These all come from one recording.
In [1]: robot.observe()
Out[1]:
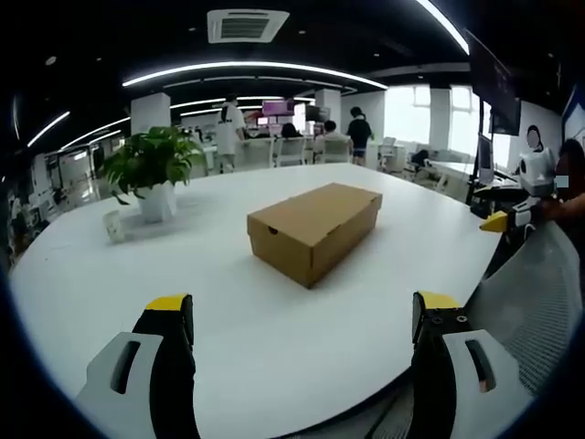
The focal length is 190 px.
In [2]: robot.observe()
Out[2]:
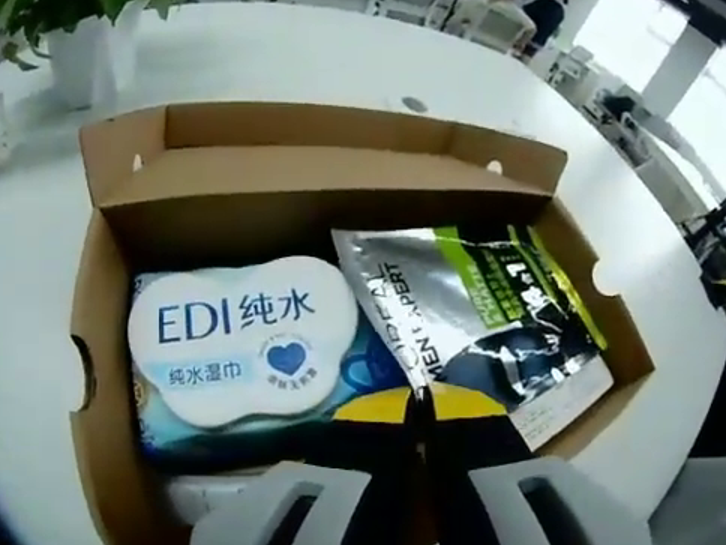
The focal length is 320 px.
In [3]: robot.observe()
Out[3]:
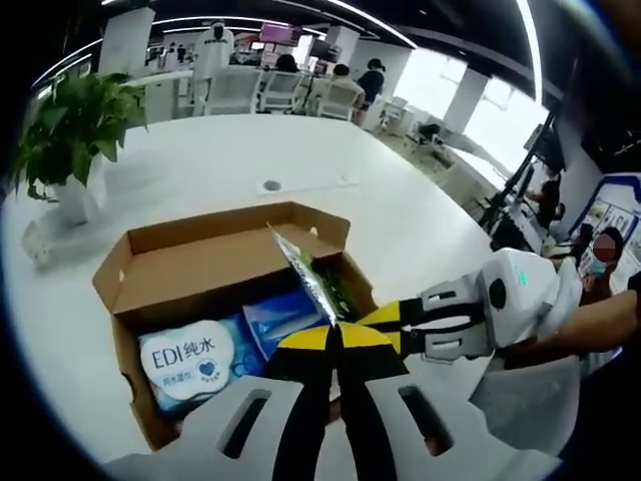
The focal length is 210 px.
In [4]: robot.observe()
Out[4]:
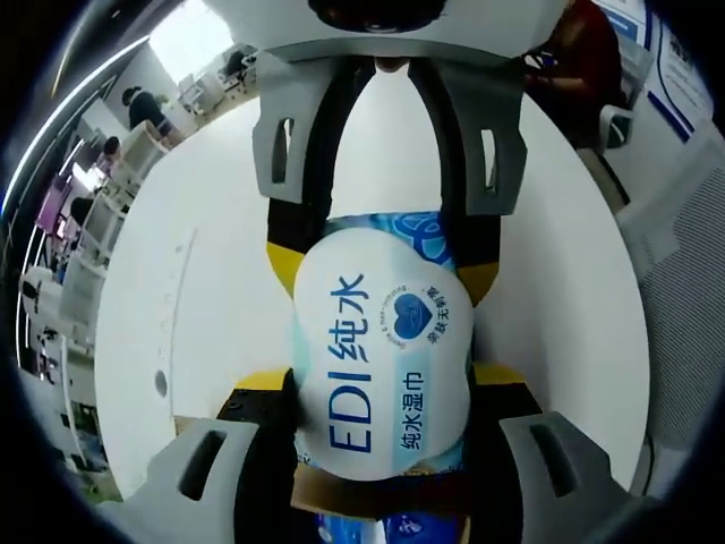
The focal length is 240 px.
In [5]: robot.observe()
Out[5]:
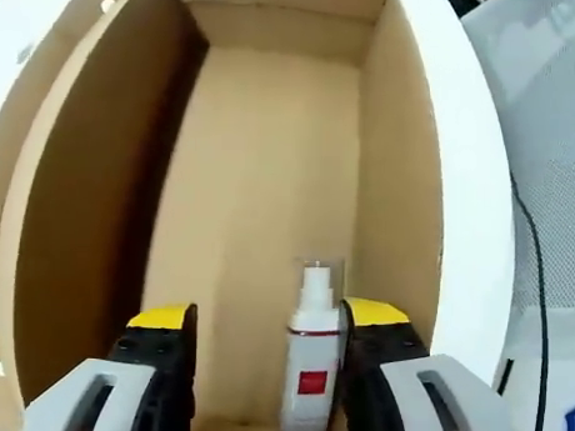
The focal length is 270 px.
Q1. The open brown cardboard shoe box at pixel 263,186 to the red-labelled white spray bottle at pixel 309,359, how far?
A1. Around 0.3 feet, point to point.

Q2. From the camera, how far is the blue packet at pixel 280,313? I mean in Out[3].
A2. 0.7 feet.

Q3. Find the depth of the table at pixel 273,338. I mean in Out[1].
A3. 0.7 feet.

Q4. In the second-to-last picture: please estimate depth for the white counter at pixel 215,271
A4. It's 0.8 feet away.

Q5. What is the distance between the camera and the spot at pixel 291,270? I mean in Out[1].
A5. Around 1.0 feet.

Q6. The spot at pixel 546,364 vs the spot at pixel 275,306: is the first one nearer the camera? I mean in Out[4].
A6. Yes.

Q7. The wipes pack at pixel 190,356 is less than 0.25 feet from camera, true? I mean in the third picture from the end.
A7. No.

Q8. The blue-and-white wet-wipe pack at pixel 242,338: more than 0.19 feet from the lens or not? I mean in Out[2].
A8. Yes.

